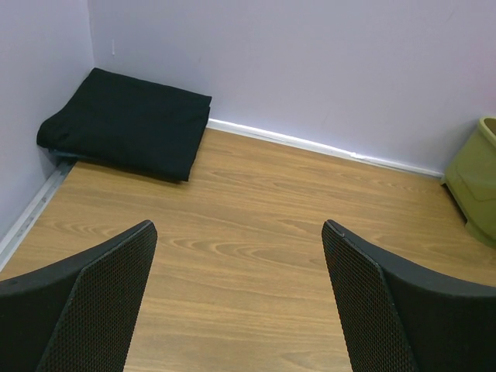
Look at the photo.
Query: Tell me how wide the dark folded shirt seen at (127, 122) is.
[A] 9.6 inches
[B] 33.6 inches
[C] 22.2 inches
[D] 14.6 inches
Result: A
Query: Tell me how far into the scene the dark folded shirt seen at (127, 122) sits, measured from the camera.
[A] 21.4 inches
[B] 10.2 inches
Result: A
